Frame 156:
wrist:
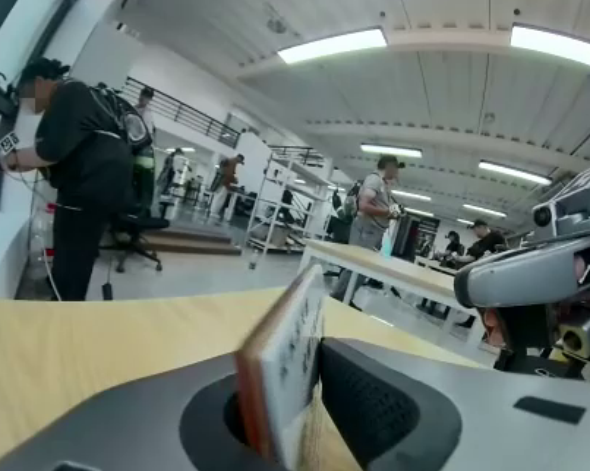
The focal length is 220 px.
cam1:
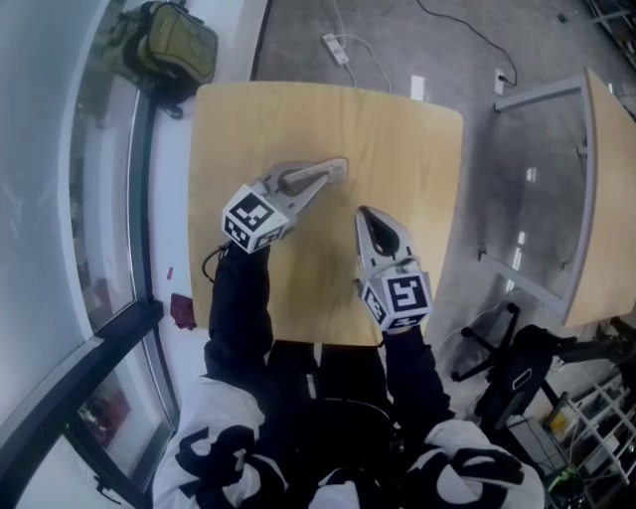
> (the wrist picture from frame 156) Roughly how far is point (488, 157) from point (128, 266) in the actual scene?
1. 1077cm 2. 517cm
2.
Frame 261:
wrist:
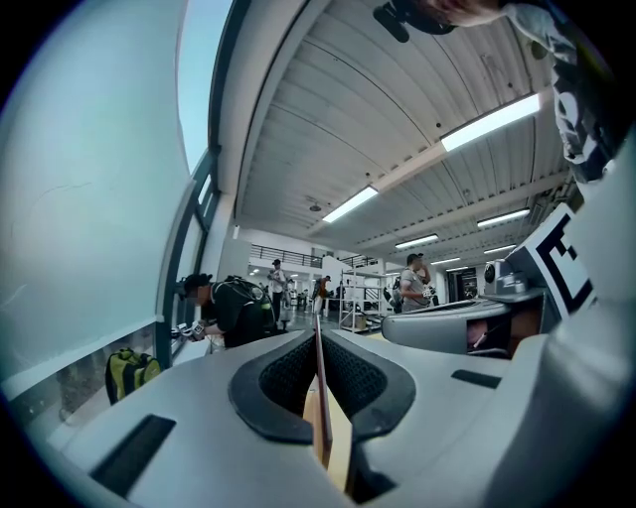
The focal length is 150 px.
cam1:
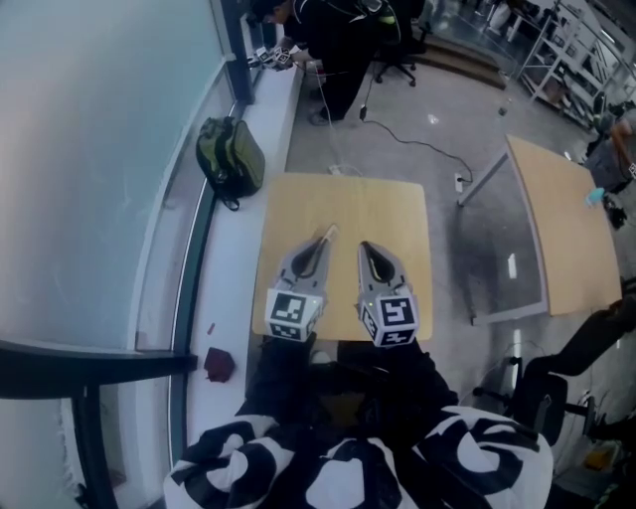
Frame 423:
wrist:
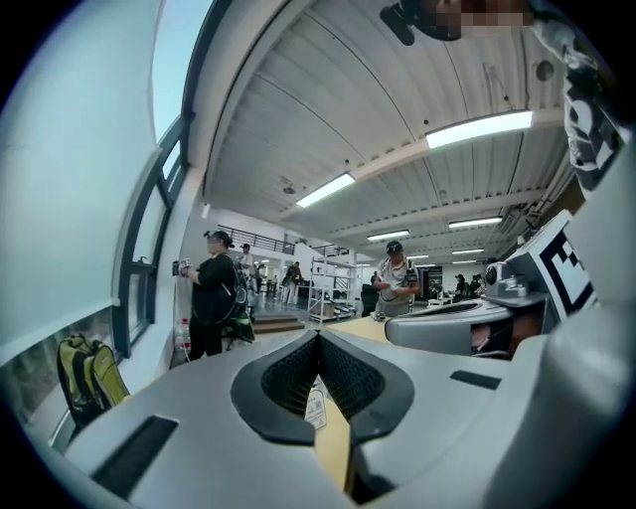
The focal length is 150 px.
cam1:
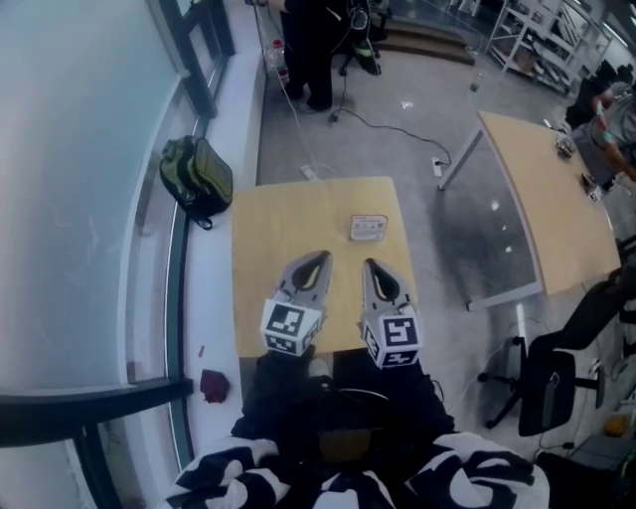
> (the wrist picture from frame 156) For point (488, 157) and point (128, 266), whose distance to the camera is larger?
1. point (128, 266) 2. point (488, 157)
2.
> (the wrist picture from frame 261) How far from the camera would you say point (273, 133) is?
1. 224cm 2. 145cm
2.
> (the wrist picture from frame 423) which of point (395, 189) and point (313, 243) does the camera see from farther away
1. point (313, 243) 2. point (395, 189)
1.
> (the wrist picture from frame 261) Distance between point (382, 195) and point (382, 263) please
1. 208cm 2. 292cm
2.
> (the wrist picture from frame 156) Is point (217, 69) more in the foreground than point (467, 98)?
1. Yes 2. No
2.
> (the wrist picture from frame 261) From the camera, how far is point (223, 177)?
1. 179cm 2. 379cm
1.
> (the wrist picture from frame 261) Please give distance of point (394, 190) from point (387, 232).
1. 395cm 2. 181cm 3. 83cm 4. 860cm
2.
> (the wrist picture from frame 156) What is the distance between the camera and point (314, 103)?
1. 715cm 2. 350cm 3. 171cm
2.
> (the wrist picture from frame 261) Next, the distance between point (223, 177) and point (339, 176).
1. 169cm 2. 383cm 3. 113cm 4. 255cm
1.
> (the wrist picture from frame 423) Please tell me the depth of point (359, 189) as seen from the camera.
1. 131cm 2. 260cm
2.
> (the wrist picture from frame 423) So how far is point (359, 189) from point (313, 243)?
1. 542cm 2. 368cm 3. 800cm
2.
